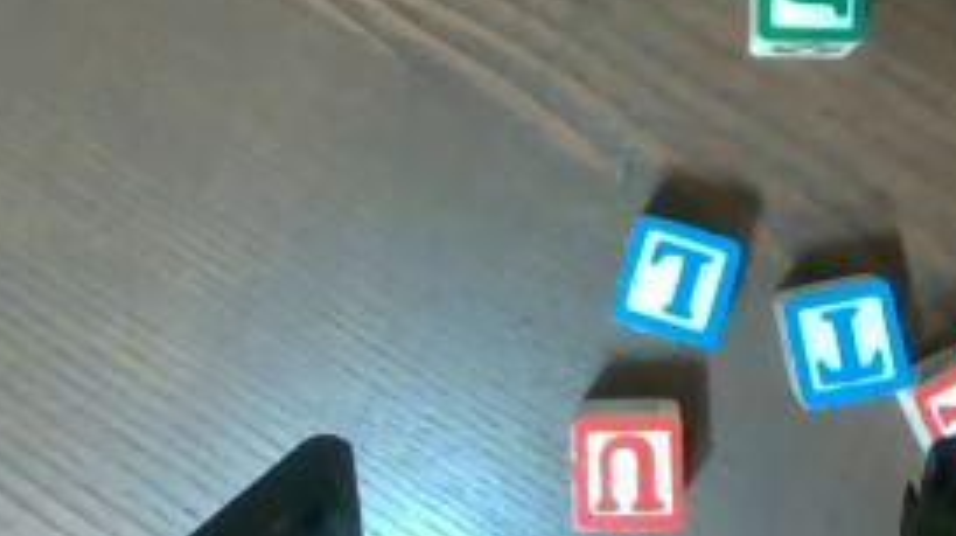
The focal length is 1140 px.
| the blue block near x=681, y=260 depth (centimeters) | 31.2 |
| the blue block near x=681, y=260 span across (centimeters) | 3.0 |
